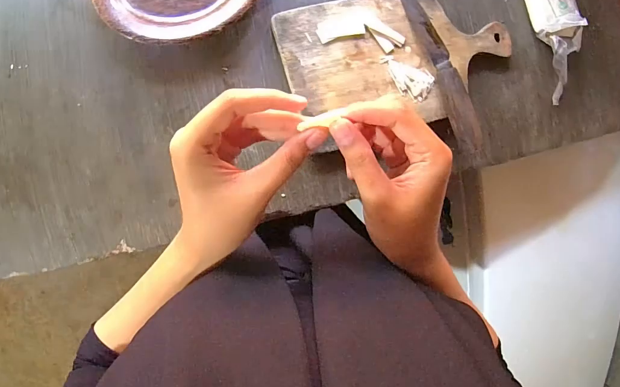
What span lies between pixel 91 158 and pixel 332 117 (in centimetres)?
28.1

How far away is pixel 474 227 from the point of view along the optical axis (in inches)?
23.78

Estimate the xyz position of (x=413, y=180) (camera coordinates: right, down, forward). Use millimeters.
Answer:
(66, -8, 230)

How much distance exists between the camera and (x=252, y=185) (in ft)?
0.730

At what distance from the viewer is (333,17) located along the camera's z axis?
1.222 ft

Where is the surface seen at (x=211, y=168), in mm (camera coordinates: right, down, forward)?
(-58, -15, 217)

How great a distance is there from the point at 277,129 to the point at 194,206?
7.2cm

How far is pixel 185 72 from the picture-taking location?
1.196 ft

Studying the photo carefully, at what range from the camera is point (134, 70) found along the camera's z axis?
1.151 feet

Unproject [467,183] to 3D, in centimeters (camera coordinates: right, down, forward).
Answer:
(27.2, -1.7, 60.3)

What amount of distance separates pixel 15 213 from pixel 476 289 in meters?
0.721

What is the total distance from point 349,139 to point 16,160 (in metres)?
0.378

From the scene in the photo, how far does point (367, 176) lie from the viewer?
225 mm

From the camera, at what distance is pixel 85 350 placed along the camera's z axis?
0.966ft

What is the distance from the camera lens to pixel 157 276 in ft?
0.878

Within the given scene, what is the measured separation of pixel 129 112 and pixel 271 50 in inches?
6.58

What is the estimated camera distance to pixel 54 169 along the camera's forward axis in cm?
34.4

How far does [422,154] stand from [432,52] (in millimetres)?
236
